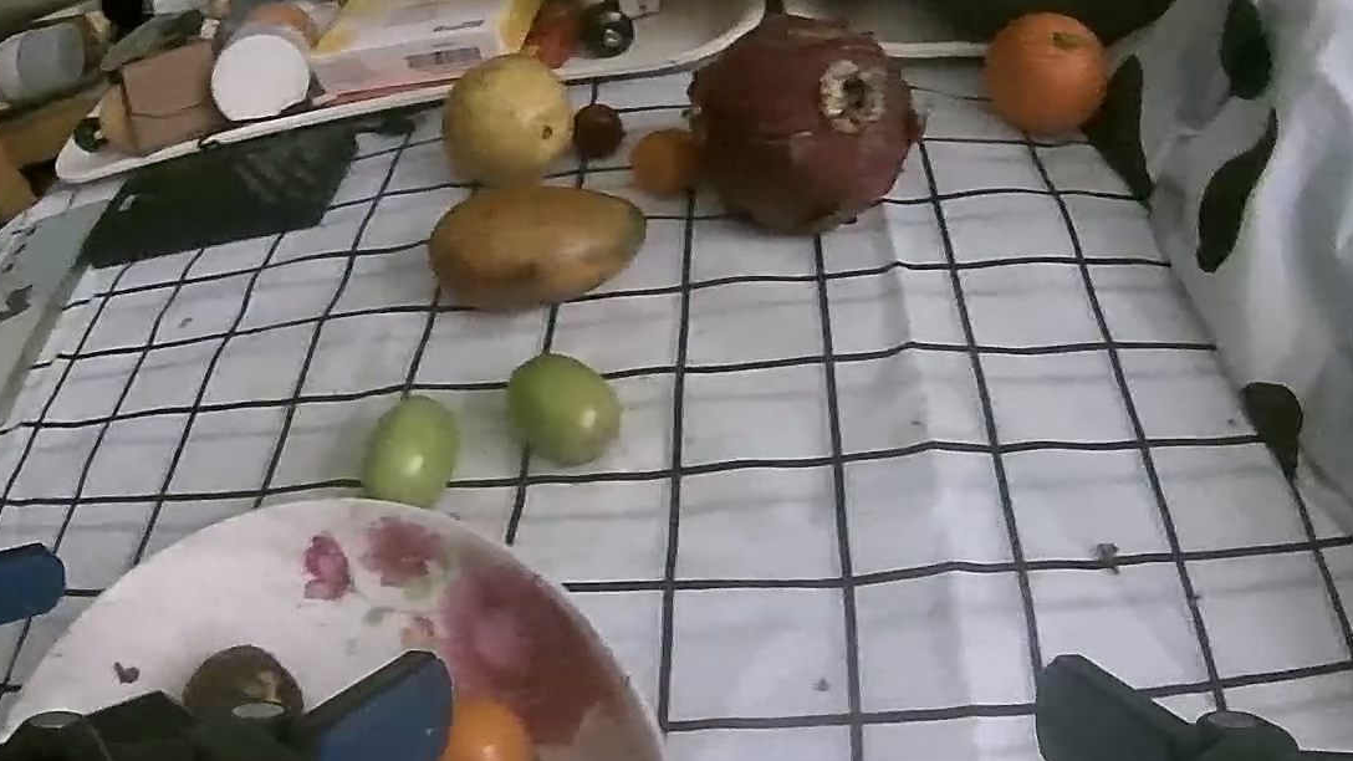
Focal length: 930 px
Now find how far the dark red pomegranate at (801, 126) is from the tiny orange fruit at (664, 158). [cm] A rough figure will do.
Estimated: 7 cm.
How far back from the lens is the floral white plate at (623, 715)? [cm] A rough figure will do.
About 19 cm.
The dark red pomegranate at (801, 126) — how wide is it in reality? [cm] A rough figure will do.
Approximately 7 cm.
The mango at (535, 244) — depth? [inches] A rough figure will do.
Approximately 11 in.
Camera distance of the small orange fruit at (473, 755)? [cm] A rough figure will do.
Roughly 19 cm from the viewpoint.
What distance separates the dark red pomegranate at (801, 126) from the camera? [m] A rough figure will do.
It's roughly 0.28 m from the lens.
